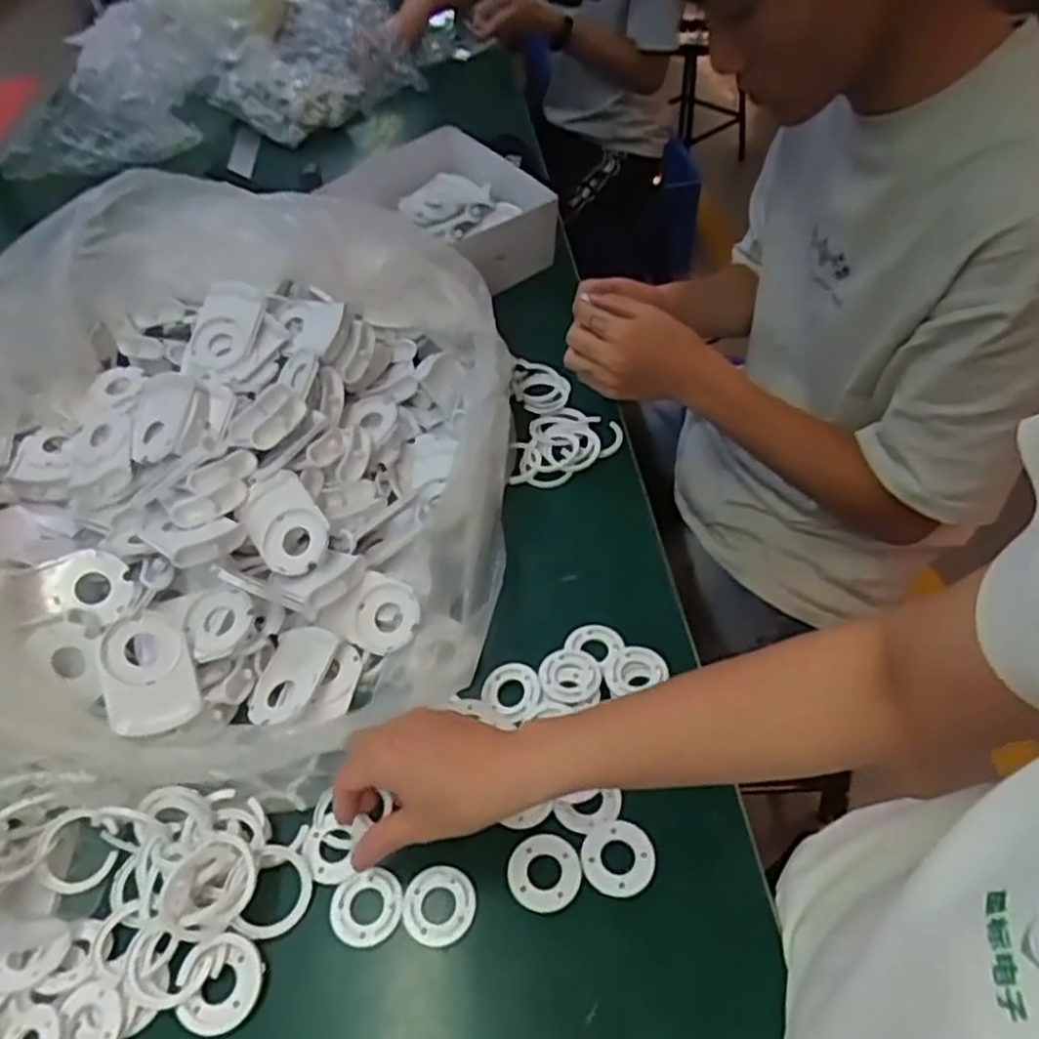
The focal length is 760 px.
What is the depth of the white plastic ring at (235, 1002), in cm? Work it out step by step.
Edge pixels: (222, 933), (222, 1035)
Real span ≈ 6.0 cm
Span in pixels = 1035 − 933 = 102 px
Depth = focal length × real span ÷ span in pixels = 760 × 6.0 ÷ 102 = 44.7 cm
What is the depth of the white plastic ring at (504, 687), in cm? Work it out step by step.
Edge pixels: (491, 671), (535, 707)
Real span ≈ 4.1 cm
Span in pixels = √((535 − 491)² + (707 − 671)²) = 57 px
Depth = focal length × real span ÷ span in pixels = 760 × 4.1 ÷ 57 = 54.7 cm
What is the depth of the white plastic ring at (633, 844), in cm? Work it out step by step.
Edge pixels: (618, 819), (618, 898)
Real span ≈ 4.9 cm
Span in pixels = 898 − 819 = 79 px
Depth = focal length × real span ÷ span in pixels = 760 × 4.9 ÷ 79 = 47.1 cm
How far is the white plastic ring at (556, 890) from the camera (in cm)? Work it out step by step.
Edge pixels: (545, 833), (545, 914)
Real span ≈ 5.1 cm
Span in pixels = 914 − 833 = 81 px
Depth = focal length × real span ÷ span in pixels = 760 × 5.1 ÷ 81 = 47.9 cm
